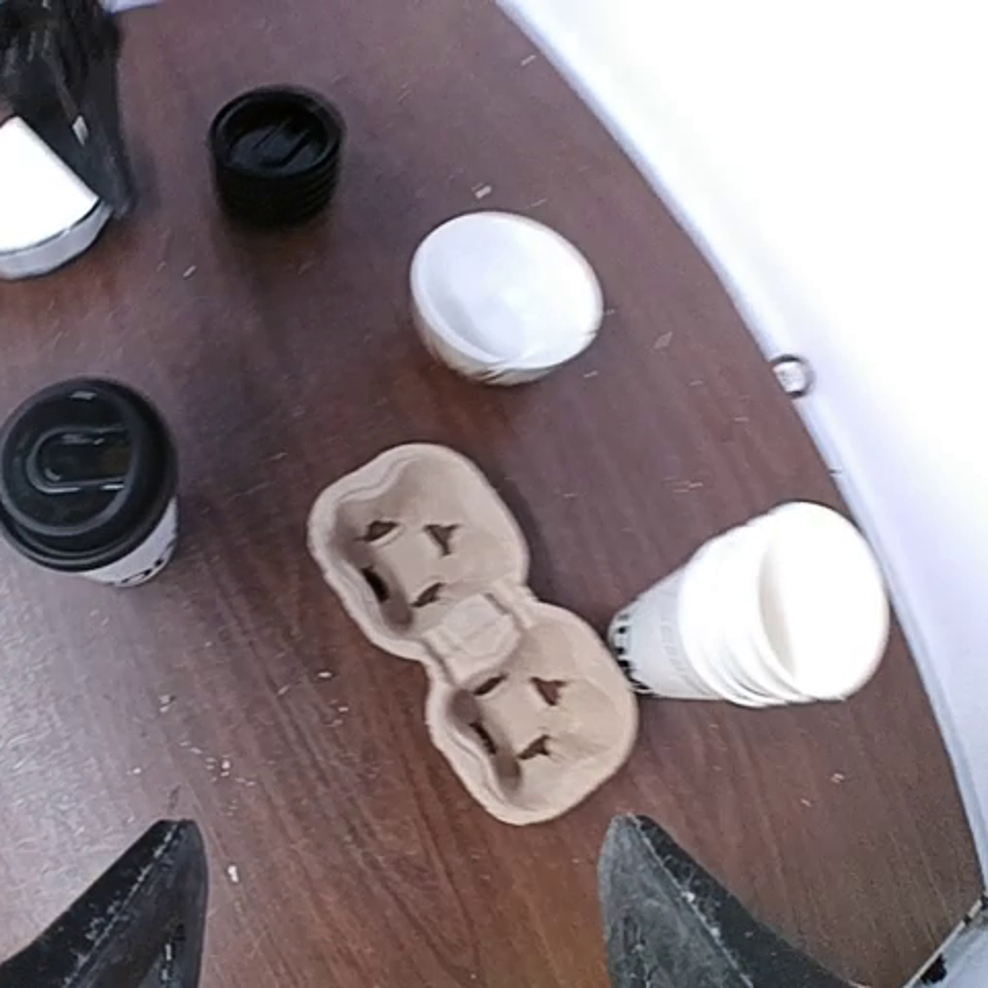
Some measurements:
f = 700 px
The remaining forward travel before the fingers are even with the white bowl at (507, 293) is sixteen inches.
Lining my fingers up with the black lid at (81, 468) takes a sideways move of five inches left.
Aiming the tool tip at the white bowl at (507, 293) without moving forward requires three inches right and one inch up.
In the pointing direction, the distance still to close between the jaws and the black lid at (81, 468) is eight inches.
